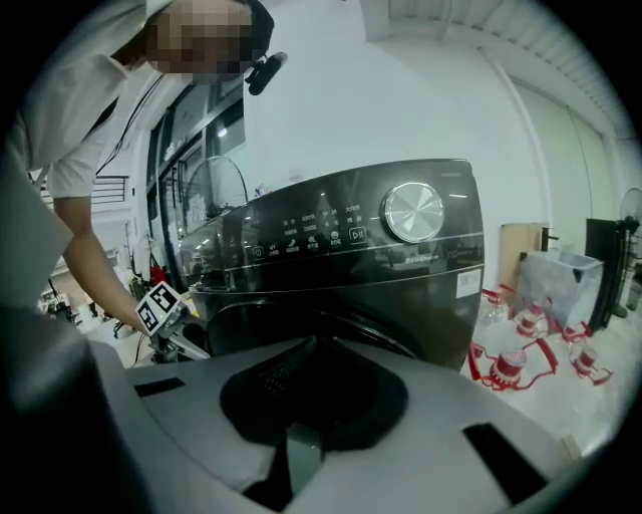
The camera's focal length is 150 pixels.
In camera coordinates, the spot at pixel (261, 244) has a depth of 20.4 cm.
Relative to the camera, the spot at pixel (214, 207) sits at a depth of 86.4 cm.
The distance from the spot at pixel (305, 160) to the spot at pixel (392, 326) is 109.3 cm.
distance from the spot at pixel (261, 244) to the spot at pixel (460, 285) is roughly 26.7 cm
